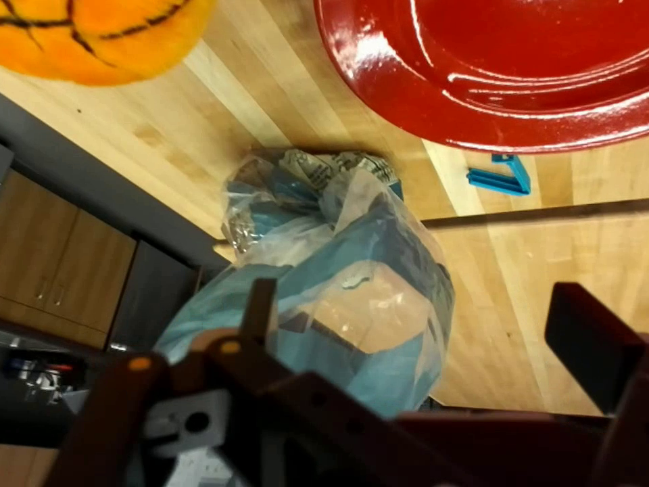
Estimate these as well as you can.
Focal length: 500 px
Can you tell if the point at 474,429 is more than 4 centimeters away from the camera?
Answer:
yes
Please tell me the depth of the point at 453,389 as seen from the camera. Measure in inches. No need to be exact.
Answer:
Its depth is about 60 inches.
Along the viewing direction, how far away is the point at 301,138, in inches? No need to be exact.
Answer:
About 16 inches from the camera.
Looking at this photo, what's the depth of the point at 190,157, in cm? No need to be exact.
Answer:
The point at 190,157 sits about 47 centimeters away.
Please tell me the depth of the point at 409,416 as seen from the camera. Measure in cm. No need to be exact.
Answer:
9 centimeters, roughly.
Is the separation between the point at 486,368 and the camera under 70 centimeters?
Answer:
no
